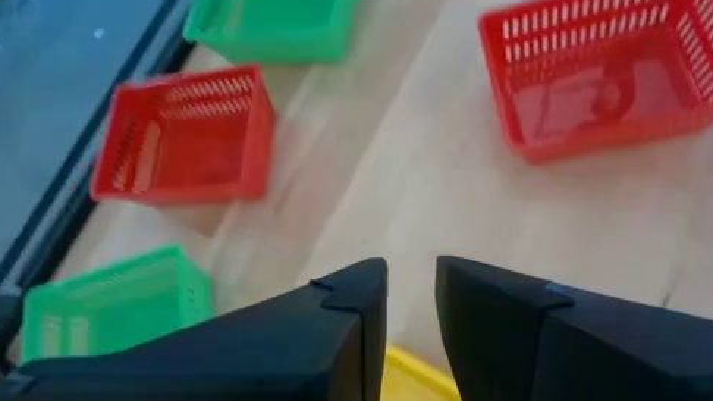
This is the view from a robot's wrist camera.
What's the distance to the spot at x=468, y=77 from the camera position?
The depth is 407 millimetres.
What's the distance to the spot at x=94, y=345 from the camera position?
The depth is 425 millimetres.
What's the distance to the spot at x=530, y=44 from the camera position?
The depth is 372 millimetres.
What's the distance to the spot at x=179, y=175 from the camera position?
The depth is 463 millimetres.
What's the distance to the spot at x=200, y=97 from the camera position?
The depth is 450 millimetres.
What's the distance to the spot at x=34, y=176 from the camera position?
The depth is 1929 millimetres.
